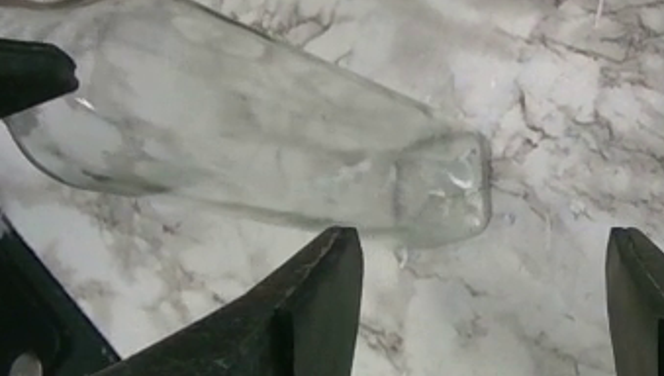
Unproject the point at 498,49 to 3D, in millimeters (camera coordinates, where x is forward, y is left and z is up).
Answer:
(398, -79, 66)

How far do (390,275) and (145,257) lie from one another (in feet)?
0.57

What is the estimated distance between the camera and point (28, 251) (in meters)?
0.60

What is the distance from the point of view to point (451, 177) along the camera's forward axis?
1.259 ft

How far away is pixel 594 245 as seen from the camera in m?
0.35

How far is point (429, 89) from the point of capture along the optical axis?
0.42 meters

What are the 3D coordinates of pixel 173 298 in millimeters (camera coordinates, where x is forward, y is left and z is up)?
(506, 84, -60)

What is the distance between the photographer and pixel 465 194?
0.38 m

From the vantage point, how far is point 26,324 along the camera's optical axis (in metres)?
0.57

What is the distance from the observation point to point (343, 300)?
0.14 metres

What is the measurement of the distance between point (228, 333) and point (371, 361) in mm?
320

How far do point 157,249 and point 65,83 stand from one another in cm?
32.2

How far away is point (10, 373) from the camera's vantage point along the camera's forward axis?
1.879 ft

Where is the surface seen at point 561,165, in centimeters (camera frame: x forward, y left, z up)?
(36.6, -10.1, 1.0)

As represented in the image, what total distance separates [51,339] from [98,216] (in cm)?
7.7

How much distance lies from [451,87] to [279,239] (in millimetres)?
125

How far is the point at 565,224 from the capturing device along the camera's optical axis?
1.183ft
